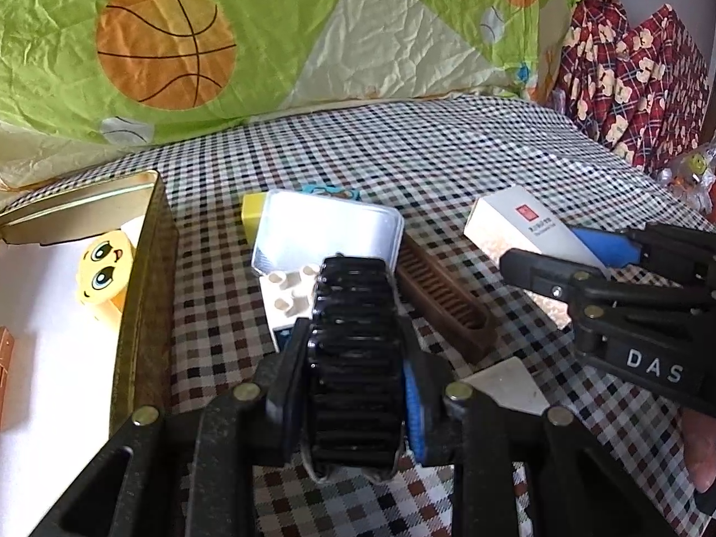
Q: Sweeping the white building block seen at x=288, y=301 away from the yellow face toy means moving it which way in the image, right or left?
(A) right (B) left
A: (A) right
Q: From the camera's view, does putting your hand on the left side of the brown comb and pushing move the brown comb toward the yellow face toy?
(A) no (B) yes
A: (A) no
